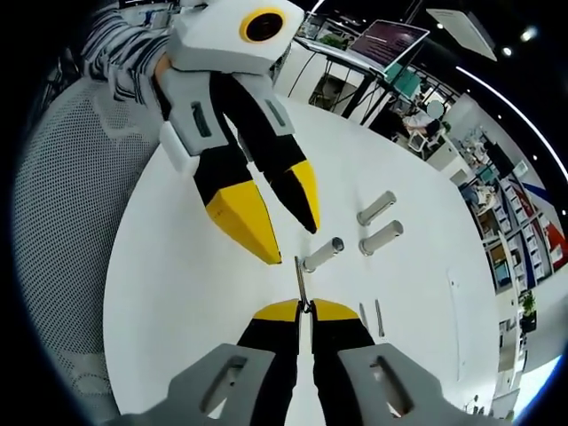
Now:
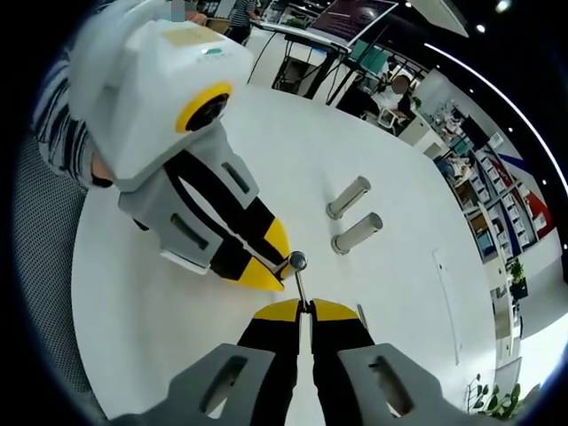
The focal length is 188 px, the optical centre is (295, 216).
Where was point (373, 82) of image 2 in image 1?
[405, 105]
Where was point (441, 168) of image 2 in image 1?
[465, 195]
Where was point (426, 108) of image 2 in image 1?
[455, 133]
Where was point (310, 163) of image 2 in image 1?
[345, 176]
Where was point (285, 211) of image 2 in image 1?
[323, 213]
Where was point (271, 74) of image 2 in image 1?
[309, 90]
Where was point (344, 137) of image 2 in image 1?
[376, 156]
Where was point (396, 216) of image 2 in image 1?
[416, 232]
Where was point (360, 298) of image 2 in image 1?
[378, 296]
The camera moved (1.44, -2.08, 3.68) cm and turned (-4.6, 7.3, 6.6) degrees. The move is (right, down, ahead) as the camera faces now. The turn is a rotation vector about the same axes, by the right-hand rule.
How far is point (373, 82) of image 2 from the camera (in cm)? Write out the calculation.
In image 1: (405, 105)
Lens distortion: too large to triangulate
Depth ≈ 176.5 cm
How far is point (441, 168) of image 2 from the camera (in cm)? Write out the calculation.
In image 1: (465, 195)
Lens distortion: too large to triangulate
Depth ≈ 278.6 cm
